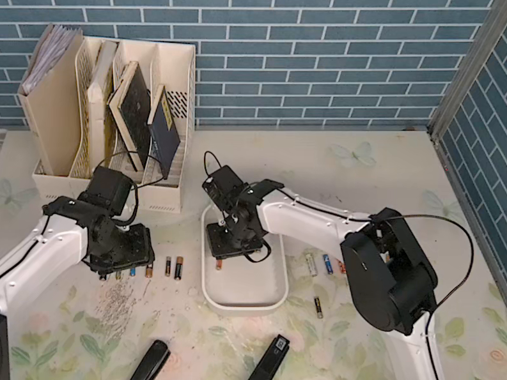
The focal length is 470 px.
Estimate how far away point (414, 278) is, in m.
0.580
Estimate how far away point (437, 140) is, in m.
1.282
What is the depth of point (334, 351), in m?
0.873
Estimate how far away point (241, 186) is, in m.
0.826
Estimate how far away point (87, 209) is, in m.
0.641
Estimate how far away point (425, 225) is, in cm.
108.2
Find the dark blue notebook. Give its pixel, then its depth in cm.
(166, 142), 111.8 cm
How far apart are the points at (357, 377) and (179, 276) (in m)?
0.375
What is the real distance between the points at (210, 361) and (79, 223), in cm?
41.4
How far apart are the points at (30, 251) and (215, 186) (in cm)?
37.8
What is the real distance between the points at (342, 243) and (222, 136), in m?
0.688
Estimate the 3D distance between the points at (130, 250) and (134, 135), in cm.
34.2
